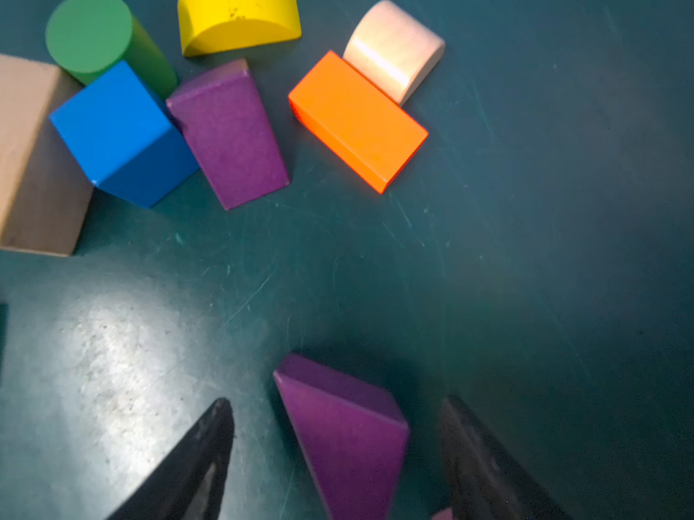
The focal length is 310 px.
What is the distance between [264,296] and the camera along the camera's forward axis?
4.72 inches

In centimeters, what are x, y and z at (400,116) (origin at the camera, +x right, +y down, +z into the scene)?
(2.0, -5.2, 11.7)

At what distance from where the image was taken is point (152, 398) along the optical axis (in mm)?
114

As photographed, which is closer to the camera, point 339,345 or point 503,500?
point 503,500

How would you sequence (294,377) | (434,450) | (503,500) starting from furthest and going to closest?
(434,450), (294,377), (503,500)

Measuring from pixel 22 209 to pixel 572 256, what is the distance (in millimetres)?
200

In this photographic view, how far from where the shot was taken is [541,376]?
0.12m

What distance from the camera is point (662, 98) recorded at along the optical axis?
0.14 metres

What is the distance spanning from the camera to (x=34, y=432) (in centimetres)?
11.0

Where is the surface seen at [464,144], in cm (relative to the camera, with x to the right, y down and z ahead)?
(4.9, -4.6, 13.0)

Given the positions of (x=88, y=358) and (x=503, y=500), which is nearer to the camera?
(x=503, y=500)

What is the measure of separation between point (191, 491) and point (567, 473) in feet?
0.41

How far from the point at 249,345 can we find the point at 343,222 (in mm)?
58

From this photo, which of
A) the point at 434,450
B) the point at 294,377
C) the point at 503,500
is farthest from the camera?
the point at 434,450

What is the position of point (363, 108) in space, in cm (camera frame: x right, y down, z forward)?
(0.6, -5.5, 11.6)

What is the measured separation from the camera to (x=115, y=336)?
115mm

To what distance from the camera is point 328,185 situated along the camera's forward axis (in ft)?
0.41

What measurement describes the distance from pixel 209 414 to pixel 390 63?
12.9cm

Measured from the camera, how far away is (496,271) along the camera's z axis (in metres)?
0.13

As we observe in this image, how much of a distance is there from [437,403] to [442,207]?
0.230ft

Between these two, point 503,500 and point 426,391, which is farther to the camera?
point 426,391

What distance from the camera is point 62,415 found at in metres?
0.11

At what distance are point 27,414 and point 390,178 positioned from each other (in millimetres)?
158
